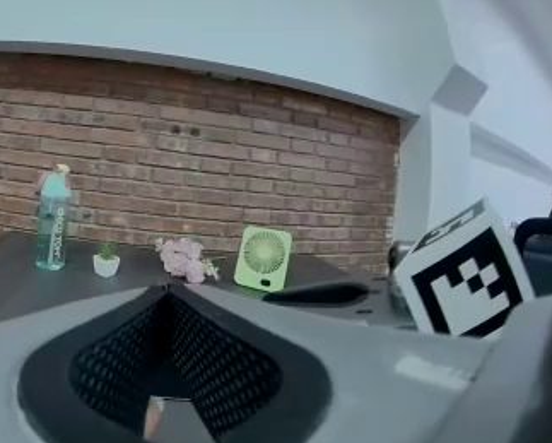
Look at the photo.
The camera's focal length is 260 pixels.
How far is the spot at pixel (320, 209) from me, looking through this camera? A rough figure will do.
48 inches.
How far is the spot at pixel (173, 132) from me, looking through this camera? A rough figure will do.
34 inches.
How far is the spot at pixel (154, 240) from me, looking through this camera? A rough figure will do.
35 inches.
How far is the spot at pixel (84, 228) from me, looking through this camera? A rough figure will do.
30 inches.
How far is the spot at pixel (258, 170) from me, looking through this camera? A rough figure will do.
41 inches.
How far is the spot at pixel (346, 43) from me, looking through this camera? A rough figure will do.
39 inches.
distance camera the spot at pixel (170, 230)
A rough figure will do.
36 inches.
Not the pixel distance, the real one: how far is the spot at pixel (346, 43) from the spot at pixel (84, 228)? A rough figure will do.
52 inches.
